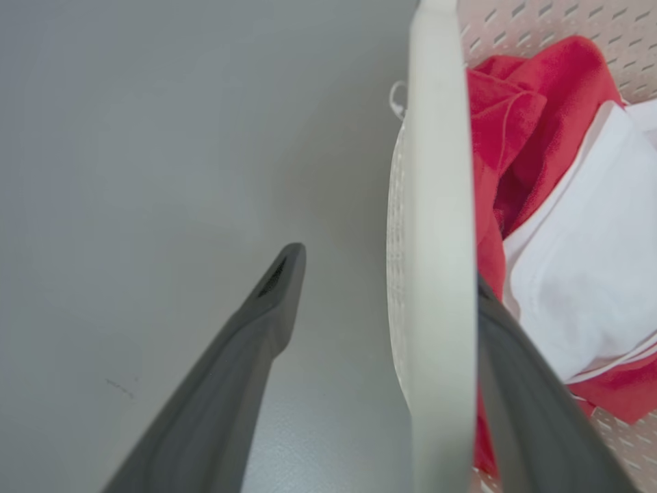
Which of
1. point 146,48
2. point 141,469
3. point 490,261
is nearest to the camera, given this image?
point 141,469

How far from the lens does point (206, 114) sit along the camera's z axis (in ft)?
0.699

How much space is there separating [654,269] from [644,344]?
0.123ft

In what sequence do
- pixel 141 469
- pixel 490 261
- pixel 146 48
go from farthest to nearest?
pixel 146 48 > pixel 490 261 > pixel 141 469

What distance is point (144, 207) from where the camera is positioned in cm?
21.0

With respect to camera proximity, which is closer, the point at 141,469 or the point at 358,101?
the point at 141,469

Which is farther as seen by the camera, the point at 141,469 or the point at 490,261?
the point at 490,261

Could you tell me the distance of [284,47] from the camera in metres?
0.214

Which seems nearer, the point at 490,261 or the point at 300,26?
the point at 490,261

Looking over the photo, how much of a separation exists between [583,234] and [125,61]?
0.269 m

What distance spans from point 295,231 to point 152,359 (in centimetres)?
11.1

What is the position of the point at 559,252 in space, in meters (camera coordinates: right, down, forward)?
(0.093, 0.002, 0.125)

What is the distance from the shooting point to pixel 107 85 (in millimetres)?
210

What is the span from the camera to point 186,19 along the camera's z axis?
8.28 inches

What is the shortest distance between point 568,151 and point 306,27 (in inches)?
7.14

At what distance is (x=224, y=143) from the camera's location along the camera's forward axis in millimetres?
213

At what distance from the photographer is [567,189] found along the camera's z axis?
0.384 feet

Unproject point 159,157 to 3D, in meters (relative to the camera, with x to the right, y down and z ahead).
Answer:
(-0.104, -0.055, 0.212)

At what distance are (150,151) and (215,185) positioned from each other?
0.044 m

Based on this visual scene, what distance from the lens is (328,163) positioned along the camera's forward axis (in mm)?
215

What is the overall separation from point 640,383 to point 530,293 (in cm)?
10.2

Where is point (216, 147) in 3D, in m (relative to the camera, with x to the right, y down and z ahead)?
(-0.070, -0.063, 0.213)

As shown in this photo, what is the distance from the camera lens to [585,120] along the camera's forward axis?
11.5 cm
